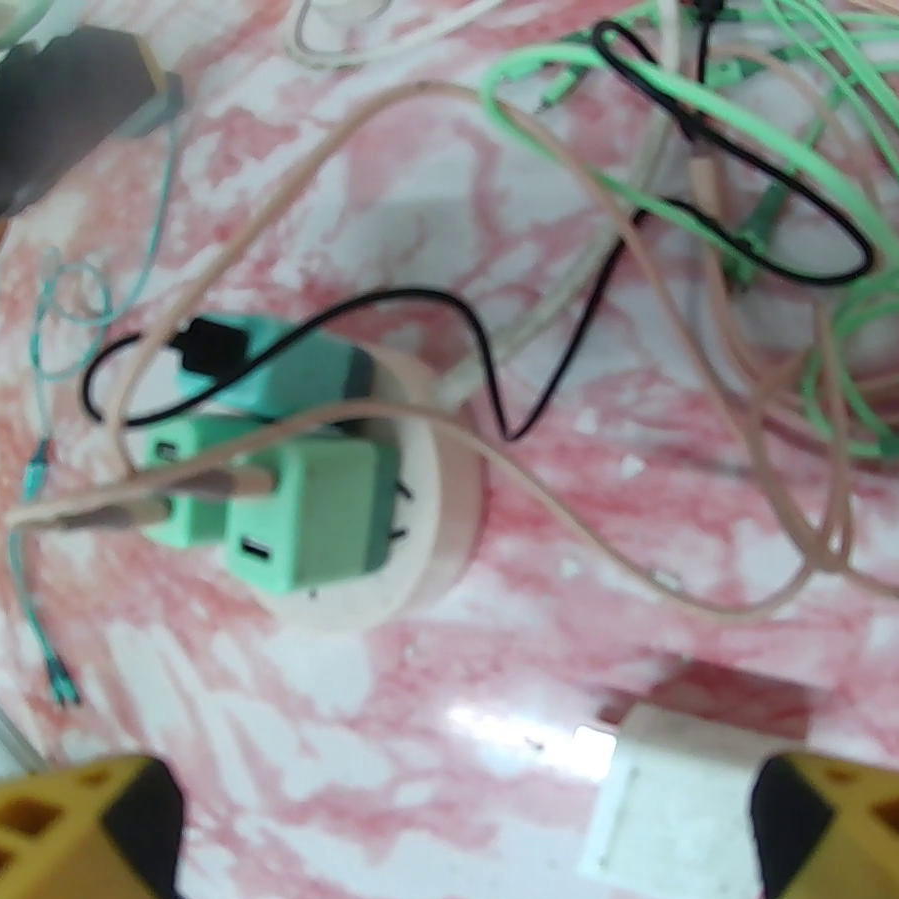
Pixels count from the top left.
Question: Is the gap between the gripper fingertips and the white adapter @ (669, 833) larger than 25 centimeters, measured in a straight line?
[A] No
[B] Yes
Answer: A

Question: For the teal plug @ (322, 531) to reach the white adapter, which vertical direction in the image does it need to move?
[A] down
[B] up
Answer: A

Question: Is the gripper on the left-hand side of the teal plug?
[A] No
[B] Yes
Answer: A

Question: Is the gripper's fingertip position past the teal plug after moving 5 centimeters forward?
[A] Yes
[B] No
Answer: B

